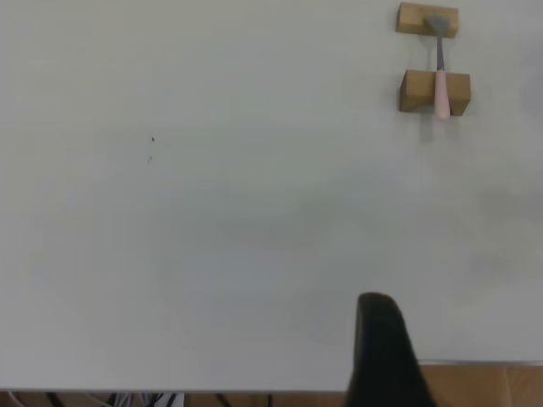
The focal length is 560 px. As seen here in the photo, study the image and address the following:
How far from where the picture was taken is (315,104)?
54.3cm

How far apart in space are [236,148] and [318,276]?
14.2cm

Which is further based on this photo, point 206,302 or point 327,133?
point 327,133

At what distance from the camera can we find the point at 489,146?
52.5cm

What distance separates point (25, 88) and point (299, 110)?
0.862 ft

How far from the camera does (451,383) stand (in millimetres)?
1312

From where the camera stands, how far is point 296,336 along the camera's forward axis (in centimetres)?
45.6

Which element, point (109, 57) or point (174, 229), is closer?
point (174, 229)

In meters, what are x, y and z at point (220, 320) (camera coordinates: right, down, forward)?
(-0.041, 0.096, 0.461)

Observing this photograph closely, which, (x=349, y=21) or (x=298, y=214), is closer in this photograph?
(x=298, y=214)

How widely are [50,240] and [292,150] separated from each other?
0.743 feet

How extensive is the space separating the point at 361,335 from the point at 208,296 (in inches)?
14.73

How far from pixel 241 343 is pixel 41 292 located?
0.559ft

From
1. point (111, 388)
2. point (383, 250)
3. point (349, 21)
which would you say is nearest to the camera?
point (111, 388)

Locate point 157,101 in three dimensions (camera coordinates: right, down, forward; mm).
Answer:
(-109, -98, 543)

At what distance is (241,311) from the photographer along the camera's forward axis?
46.4 centimetres

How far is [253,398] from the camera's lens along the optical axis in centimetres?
129.2

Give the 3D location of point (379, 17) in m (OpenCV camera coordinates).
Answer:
(0.111, -0.192, 0.584)

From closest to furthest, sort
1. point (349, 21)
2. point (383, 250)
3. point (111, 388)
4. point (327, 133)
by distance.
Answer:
point (111, 388), point (383, 250), point (327, 133), point (349, 21)

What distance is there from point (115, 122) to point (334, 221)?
224mm

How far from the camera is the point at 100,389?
444 millimetres

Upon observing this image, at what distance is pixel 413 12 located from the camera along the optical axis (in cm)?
56.0

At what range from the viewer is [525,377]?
1.316 meters
